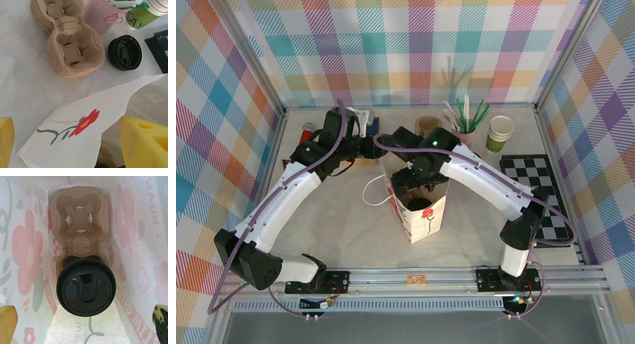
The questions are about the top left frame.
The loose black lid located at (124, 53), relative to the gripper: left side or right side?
right
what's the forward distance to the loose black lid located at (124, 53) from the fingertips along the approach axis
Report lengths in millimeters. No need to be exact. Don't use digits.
three hundred sixty-five millimetres
